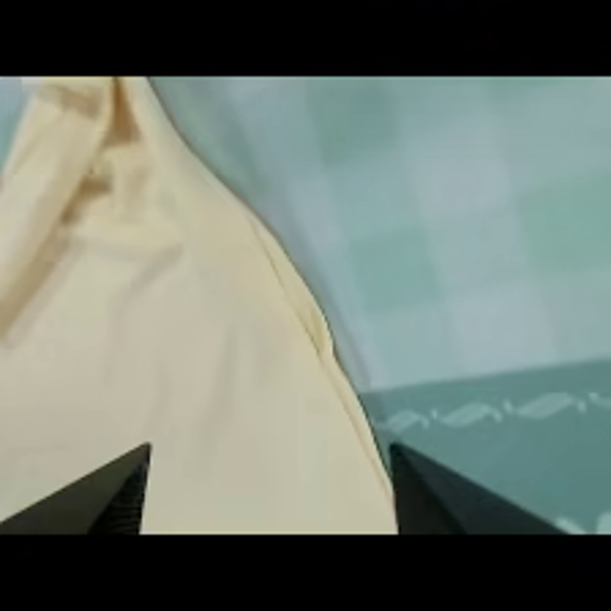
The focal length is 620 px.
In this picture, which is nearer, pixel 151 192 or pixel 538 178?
pixel 538 178

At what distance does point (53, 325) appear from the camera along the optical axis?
476 millimetres

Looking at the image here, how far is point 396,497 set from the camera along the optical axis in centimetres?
18.9

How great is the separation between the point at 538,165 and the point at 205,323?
0.208 meters

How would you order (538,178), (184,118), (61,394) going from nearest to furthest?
(538,178)
(184,118)
(61,394)

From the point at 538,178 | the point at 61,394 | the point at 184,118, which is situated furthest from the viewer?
the point at 61,394

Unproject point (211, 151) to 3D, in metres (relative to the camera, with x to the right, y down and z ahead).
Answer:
(-0.030, -0.106, 0.351)

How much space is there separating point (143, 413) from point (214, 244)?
14.4 cm

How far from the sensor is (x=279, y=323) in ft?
1.178

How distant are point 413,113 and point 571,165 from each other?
2.76 inches

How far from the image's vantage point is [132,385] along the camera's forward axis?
44.5 cm

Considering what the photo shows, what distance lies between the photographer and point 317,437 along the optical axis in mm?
362

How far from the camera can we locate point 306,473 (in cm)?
37.3

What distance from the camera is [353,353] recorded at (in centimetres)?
33.2

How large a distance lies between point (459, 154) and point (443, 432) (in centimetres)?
13.4

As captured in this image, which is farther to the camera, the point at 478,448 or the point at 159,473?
the point at 159,473

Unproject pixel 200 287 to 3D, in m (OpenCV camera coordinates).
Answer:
(-0.040, -0.032, 0.383)

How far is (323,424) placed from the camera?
1.173 feet

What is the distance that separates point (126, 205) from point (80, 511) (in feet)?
0.944

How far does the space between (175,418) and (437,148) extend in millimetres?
245

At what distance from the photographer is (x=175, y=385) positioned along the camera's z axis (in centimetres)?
41.8

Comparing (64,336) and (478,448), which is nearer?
(478,448)

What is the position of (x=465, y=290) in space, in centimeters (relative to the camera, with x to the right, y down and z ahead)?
(9.2, -2.3, 28.8)
